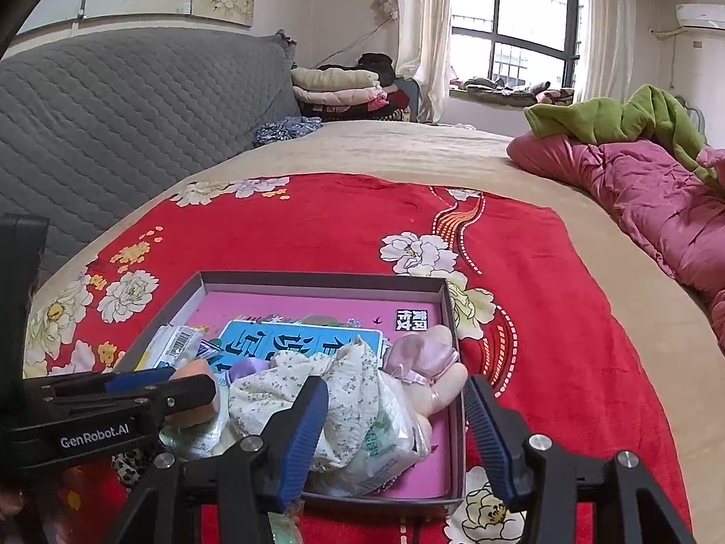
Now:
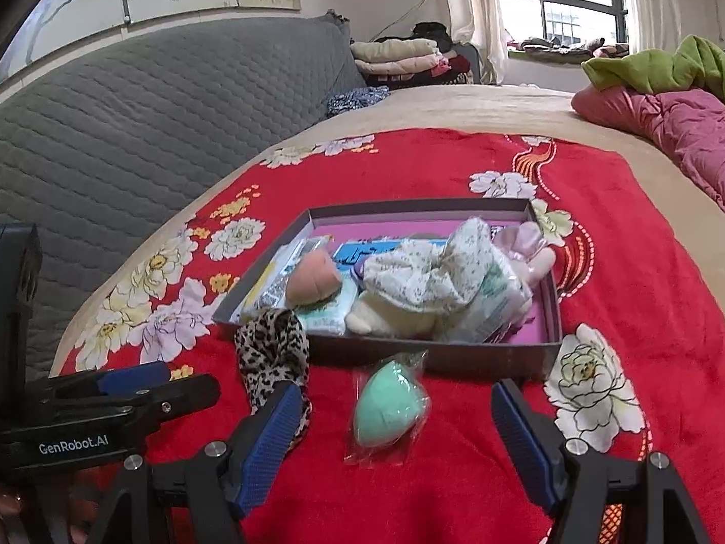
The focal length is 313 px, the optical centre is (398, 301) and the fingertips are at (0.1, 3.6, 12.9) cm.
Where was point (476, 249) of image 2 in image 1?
[357, 398]
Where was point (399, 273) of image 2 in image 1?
[266, 410]
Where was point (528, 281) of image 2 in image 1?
[429, 413]
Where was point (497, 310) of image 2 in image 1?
[383, 470]
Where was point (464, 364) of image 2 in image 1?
[351, 509]
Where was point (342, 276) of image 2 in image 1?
[218, 381]
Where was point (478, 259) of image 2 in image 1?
[359, 412]
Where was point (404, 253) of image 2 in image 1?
[277, 377]
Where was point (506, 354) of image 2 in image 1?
[396, 506]
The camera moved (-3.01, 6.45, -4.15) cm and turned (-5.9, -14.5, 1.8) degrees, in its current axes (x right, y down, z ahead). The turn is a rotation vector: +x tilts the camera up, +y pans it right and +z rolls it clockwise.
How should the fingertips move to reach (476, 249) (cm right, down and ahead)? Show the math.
In image 1: (357, 398)
Lens distortion: small
Without the rotation = (357, 398) rotated by (5.9, 14.5, -1.8) degrees = (439, 363)
Shift in y = 363 - 249 = 114 px
Pixels from centre = 363 - 301 = 62 px
Depth = (focal length · move down - pixels from centre · move ahead) / shift = (313 · 6.45 - 62 · (-4.15)) / 114 = (2018.85 - (-257.3)) / 114 = 2276.15 / 114 = 20.0 cm
Right of the camera ≈ 5.1 cm
Down from the camera ≈ -3.5 cm
From the fingertips = (right, down, depth) - fingertips = (5.1, -3.5, 20.0) - (0.1, 3.6, 12.9) = (5.0, -7.1, 7.1) cm
Between the fingers? no
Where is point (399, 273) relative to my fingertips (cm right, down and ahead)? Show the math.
In image 1: (266, 410)
Lens distortion: too large to triangulate
Estimated depth ≈ 21.2 cm
Right of the camera = (x - centre x) · depth / focal length = (399 - 398) · 21.2 / 313 = 0.1 cm
Down from the camera = (y - centre y) · depth / focal length = (273 - 301) · 21.2 / 313 = -1.9 cm
From the fingertips = (right, down, depth) - fingertips = (0.1, -1.9, 21.2) - (0.1, 3.6, 12.9) = (0.0, -5.5, 8.3) cm
Between the fingers? no
